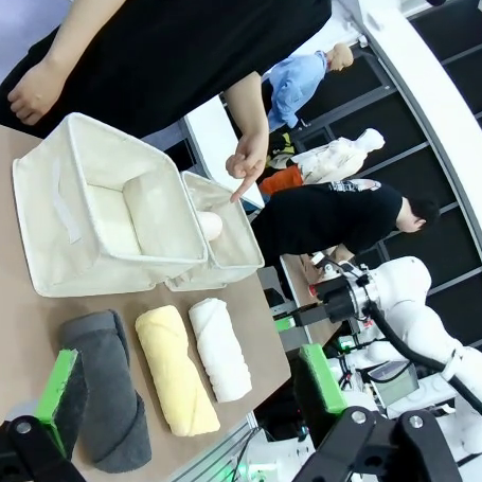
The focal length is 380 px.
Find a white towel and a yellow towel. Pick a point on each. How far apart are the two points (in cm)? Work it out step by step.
White towel: at (218, 345), depth ≈ 73.6 cm
Yellow towel: at (190, 413), depth ≈ 56.3 cm
Gap across the image ≈ 8.9 cm
Depth gap = 73.6 - 56.3 = 17.3 cm
Distance = √(gap across the image² + depth gap²) = √(8.9² + 17.3²) = 19.5 cm
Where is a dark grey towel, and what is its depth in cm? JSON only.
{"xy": [114, 432], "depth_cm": 41.8}
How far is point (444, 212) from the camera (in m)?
3.893
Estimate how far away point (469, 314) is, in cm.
355.1
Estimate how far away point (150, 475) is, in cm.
50.4
